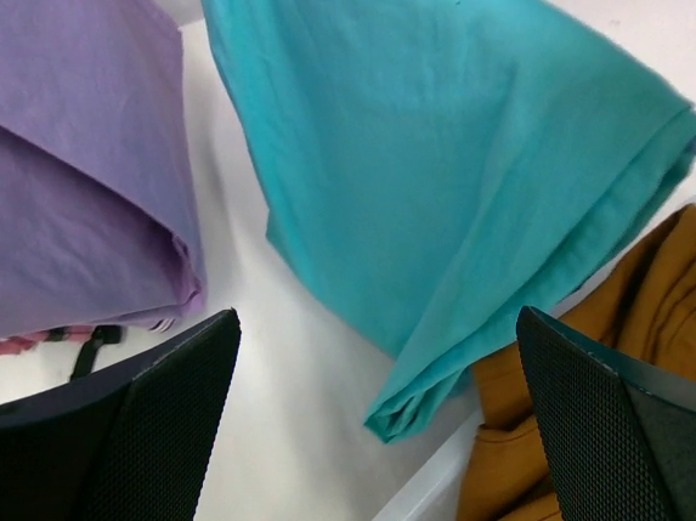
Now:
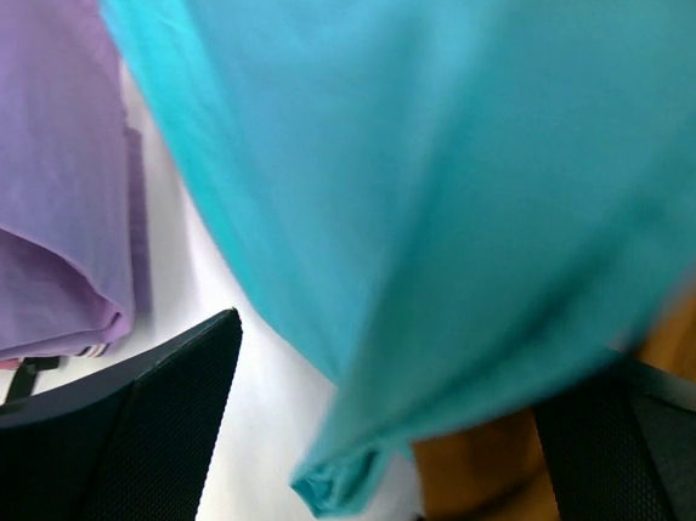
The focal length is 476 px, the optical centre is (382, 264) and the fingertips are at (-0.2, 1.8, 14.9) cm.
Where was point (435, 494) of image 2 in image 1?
[493, 400]
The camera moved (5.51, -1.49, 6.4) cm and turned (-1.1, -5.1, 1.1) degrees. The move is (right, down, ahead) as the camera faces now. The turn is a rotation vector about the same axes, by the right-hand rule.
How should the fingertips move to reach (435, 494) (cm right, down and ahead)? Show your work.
Match in image 1: (493, 400)
Lens distortion: small
Corrected for the turn = (493, 400) rotated by (1.1, 5.1, -1.1) degrees = (541, 391)
Parallax in x = 541 - 435 = 106 px
Pixels from centre = 541 - 382 = 159 px
Depth = (focal length * move right - pixels from centre * move ahead) / parallax = (476 * 5.51 - 159 * 6.4) / 106 = (2622.76 - 1017.6) / 106 = 1605.16 / 106 = 15.1 cm
Right of the camera = (x - centre x) * depth / focal length = (435 - 382) * 15.1 / 476 = 1.7 cm
Down from the camera = (y - centre y) * depth / focal length = (494 - 264) * 15.1 / 476 = 7.3 cm
From the fingertips = (right, down, depth) - fingertips = (1.7, 7.3, 15.1) - (-0.2, 1.8, 14.9) = (1.9, 5.5, 0.2) cm
If I closed now, would that point be between the fingertips? no
